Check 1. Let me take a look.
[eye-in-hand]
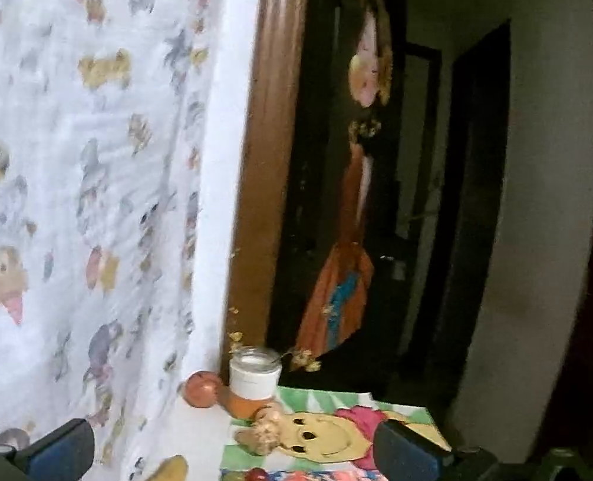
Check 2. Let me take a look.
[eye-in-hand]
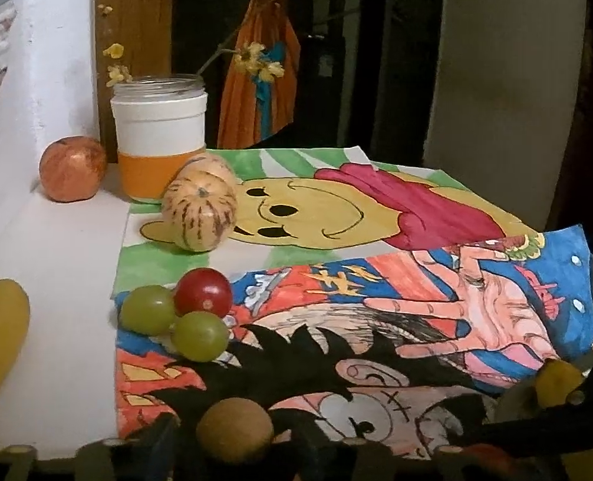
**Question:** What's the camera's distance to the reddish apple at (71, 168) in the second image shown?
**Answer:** 0.34 m

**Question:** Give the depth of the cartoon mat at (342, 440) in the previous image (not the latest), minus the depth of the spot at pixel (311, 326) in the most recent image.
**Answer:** 0.42 m

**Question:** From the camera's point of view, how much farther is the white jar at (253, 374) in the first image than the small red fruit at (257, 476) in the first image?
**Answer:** 0.16 m

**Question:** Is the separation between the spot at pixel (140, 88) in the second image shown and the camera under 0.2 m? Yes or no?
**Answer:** no

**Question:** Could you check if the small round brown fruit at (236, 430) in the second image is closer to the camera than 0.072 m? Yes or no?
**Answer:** no

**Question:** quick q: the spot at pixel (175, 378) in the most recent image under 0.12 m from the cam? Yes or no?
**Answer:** no

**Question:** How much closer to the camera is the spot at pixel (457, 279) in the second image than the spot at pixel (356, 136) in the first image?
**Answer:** 0.95 m

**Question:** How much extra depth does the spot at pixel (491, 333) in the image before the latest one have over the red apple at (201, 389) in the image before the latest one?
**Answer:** 0.97 m

